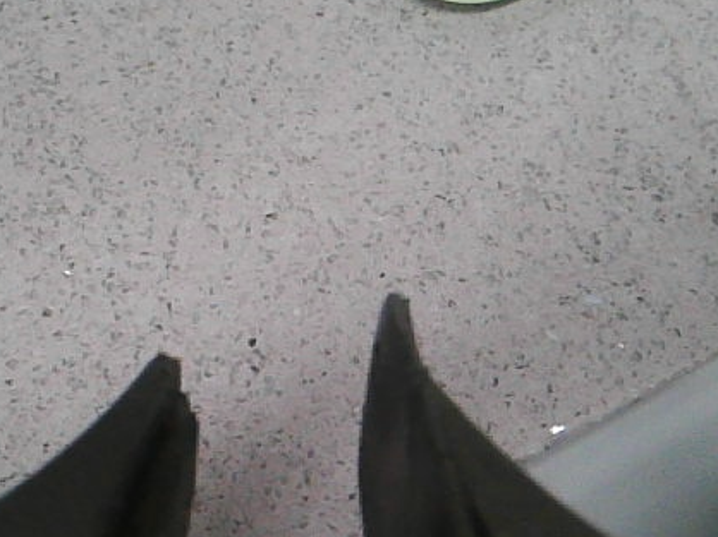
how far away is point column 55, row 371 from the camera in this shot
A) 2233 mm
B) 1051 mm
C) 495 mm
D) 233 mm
D
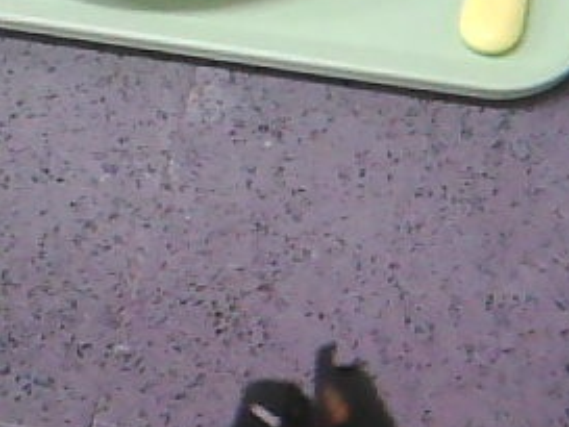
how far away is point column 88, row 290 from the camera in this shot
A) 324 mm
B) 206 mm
A
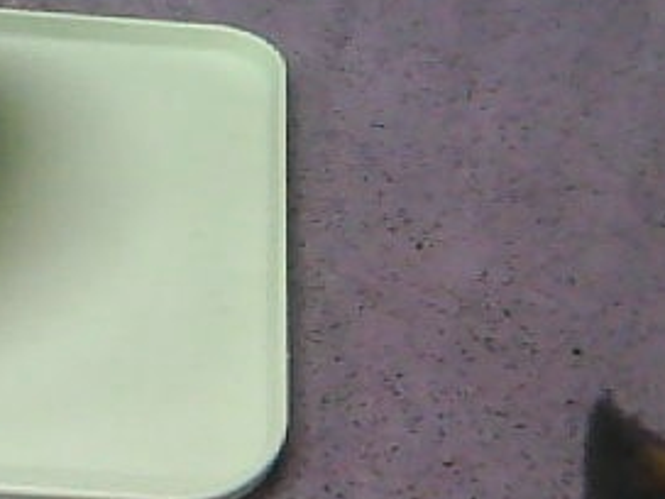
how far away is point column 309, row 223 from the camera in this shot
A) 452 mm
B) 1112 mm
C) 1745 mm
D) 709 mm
A
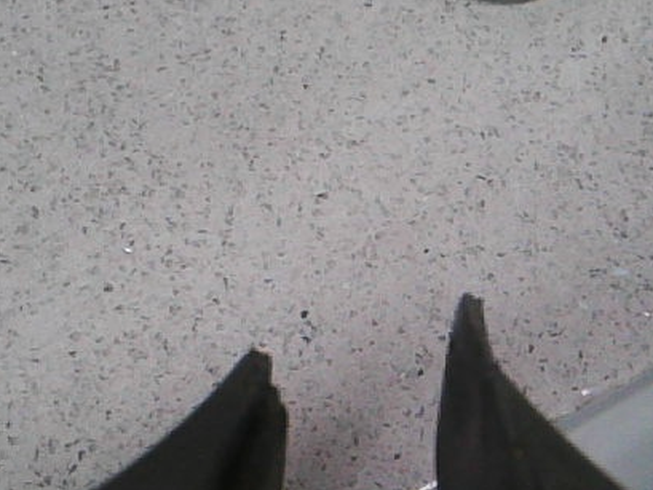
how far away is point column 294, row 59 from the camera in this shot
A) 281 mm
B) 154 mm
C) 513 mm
A
